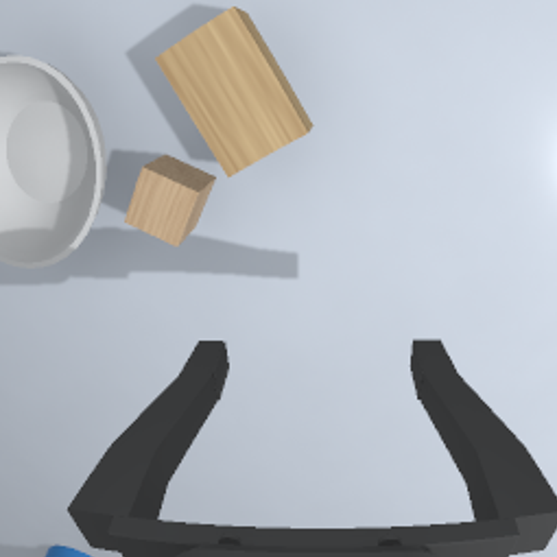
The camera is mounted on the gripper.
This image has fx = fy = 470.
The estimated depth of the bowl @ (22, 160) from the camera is 22.1 cm.
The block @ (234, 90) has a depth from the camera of 17.4 cm.
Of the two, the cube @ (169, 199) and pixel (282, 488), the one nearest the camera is the cube @ (169, 199).
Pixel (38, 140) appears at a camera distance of 21.5 cm.
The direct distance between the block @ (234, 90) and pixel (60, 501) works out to 38.4 cm.
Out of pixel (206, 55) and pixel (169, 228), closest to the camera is pixel (206, 55).
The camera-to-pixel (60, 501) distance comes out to 36.5 cm.
